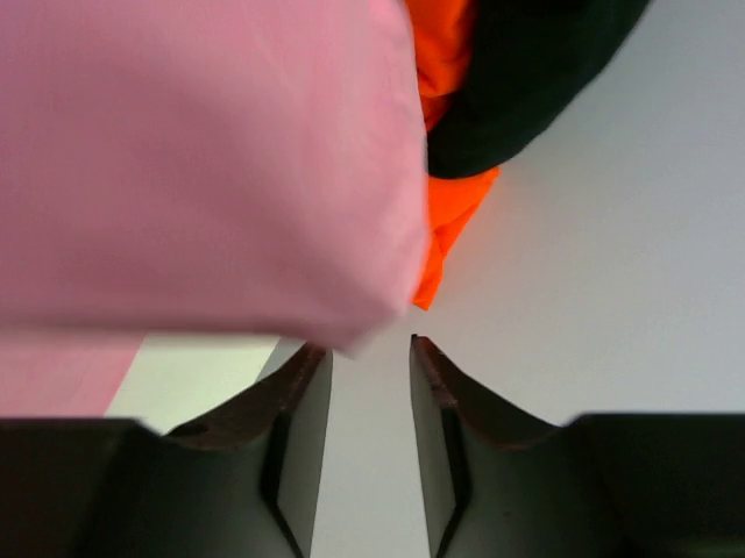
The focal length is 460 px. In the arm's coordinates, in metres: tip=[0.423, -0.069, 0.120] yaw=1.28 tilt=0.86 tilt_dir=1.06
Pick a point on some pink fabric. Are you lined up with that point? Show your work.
Pink fabric: at (52, 374)
Spot straight below the gripper: (283, 272)
Offset right in the picture ≈ -0.088 m
Offset up in the picture ≈ -0.057 m
Picture right, in the arm's axes = (cos(yaw), sin(yaw)) = (cos(1.28), sin(1.28)) = (0.287, 0.958)
Picture up, in the arm's axes = (-sin(yaw), cos(yaw)) = (-0.958, 0.287)
Move = offset right × picture right + offset up × picture up = -0.088 × (0.287, 0.958) + (-0.057) × (-0.958, 0.287) = (0.029, -0.101) m
Target = tip + move = (0.423, -0.069) + (0.029, -0.101) = (0.452, -0.170) m
Distance to move = √(0.029² + (-0.101)²) = 0.105 m
Lined up (within 0.02 m)? 0.105 ≥ 0.02, so no
